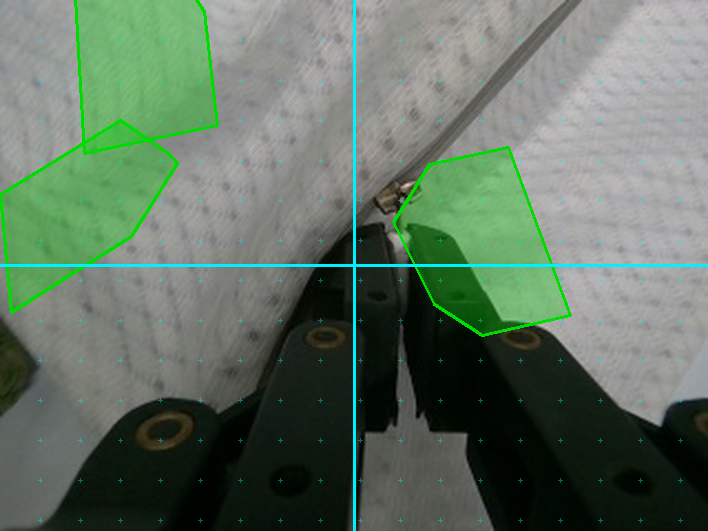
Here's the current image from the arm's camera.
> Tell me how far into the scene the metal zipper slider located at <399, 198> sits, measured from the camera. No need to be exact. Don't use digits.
Ten centimetres
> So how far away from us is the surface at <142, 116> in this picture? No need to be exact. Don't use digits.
Ten centimetres
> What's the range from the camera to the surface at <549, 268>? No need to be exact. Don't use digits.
Twelve centimetres
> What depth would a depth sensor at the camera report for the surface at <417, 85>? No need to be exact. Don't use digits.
Ten centimetres
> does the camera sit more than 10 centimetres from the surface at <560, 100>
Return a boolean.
True
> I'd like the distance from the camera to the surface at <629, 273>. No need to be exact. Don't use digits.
Twelve centimetres
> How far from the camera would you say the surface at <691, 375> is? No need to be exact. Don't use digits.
Twelve centimetres
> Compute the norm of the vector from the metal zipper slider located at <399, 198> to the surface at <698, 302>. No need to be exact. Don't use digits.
Nine centimetres
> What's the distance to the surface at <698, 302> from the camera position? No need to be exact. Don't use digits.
Thirteen centimetres
